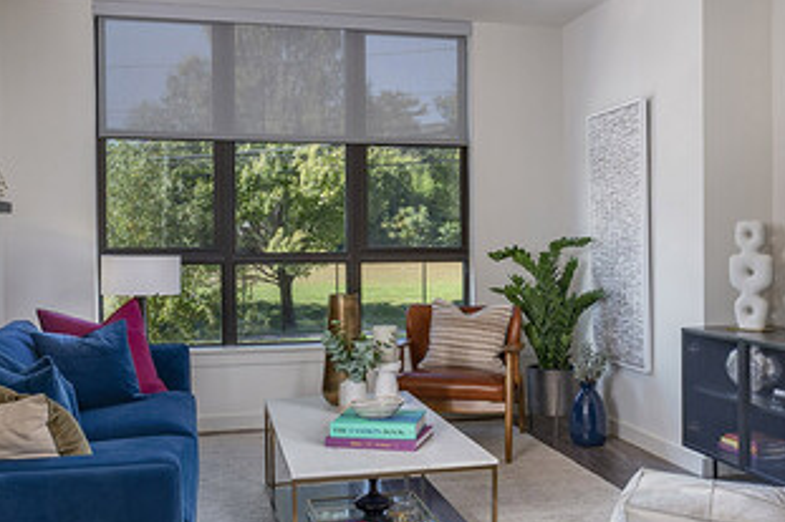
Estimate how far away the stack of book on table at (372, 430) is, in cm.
336.7
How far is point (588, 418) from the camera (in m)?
5.293
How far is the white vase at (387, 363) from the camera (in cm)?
394.8
